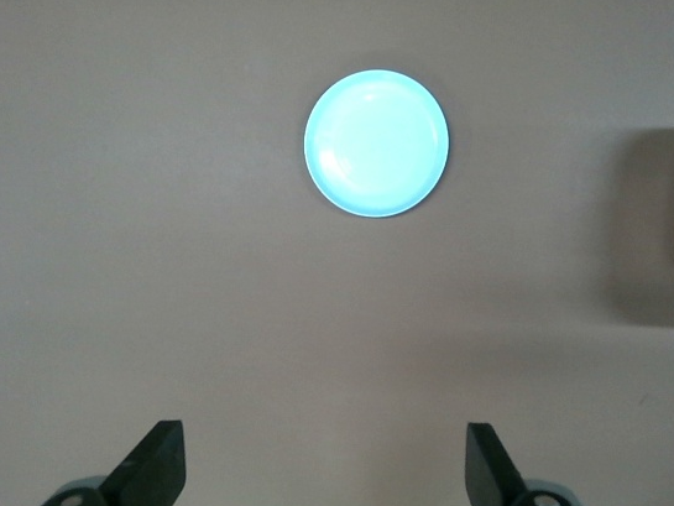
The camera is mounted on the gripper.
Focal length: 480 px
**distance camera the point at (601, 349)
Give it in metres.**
0.631 m.

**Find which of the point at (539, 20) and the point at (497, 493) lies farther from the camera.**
The point at (539, 20).

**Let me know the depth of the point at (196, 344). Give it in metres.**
0.691 m.

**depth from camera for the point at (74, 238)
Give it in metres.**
0.696 m.

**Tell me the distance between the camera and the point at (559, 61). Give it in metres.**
0.604 m.

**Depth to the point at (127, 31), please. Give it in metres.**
0.660 m.

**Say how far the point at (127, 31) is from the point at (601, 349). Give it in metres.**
0.771 m.

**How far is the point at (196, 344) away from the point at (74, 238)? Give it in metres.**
0.230 m.

